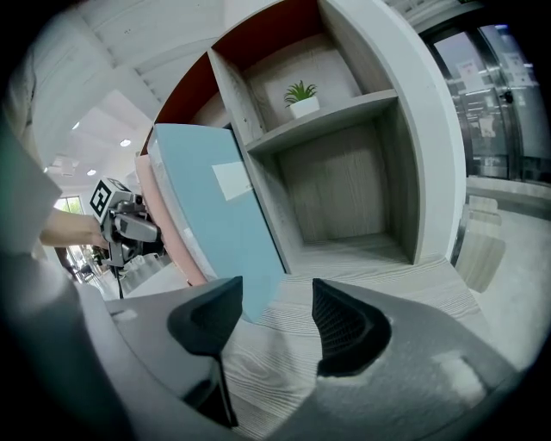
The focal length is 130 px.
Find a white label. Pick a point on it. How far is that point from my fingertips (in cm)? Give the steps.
Where the fingertips would meet: pixel (266, 277), depth ~ 10.7 cm
White label: pixel (232, 177), depth ~ 19.9 cm
Ahead = object depth - fingertip depth = 19.9 - 10.7 = 9.2 cm
Right of the fingertips ~ -6.0 cm
Down from the fingertips ~ -11.6 cm
Total distance = sqrt(ahead**2 + right**2 + down**2) = sqrt(9.2**2 + (-6.0)**2 + (-11.6)**2) = 16.0 cm
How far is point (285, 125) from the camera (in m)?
0.17
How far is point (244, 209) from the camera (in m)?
0.21
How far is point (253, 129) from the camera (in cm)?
23.9
